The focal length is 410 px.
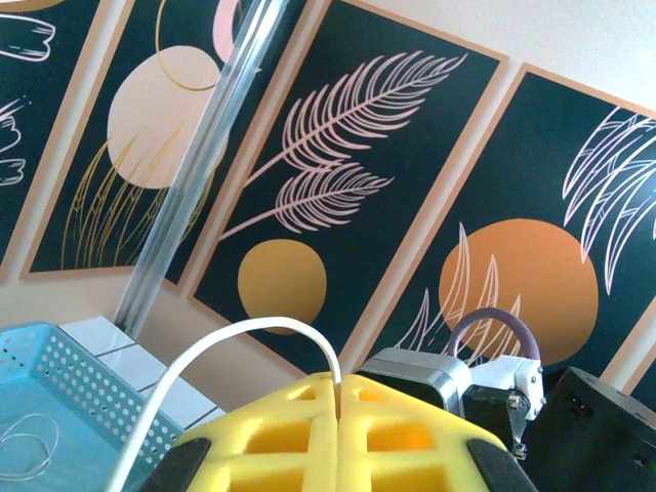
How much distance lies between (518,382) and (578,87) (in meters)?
0.560

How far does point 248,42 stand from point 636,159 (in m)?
0.642

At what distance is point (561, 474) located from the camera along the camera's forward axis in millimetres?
185

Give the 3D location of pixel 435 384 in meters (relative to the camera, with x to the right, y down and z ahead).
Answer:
(0.040, 0.050, 0.147)

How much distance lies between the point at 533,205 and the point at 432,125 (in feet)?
0.656

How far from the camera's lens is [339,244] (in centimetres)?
70.8

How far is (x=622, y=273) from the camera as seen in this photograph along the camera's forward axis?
0.576 meters

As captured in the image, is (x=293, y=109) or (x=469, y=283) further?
(x=293, y=109)

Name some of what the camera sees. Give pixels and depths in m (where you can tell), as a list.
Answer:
- thin pale wire [26,446]
- white cable [204,343]
- light blue basket [62,370]: 0.549 m

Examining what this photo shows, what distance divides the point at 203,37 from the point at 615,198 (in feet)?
2.217

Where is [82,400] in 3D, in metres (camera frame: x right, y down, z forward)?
(-0.327, 0.204, 0.538)

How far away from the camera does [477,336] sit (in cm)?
64.1

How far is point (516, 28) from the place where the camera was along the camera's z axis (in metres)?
0.609

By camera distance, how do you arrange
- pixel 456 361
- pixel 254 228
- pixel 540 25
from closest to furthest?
pixel 456 361
pixel 540 25
pixel 254 228

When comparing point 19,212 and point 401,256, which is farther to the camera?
point 401,256

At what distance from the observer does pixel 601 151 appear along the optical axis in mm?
579

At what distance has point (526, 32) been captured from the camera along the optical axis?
604 millimetres

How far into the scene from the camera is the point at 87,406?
0.536 m
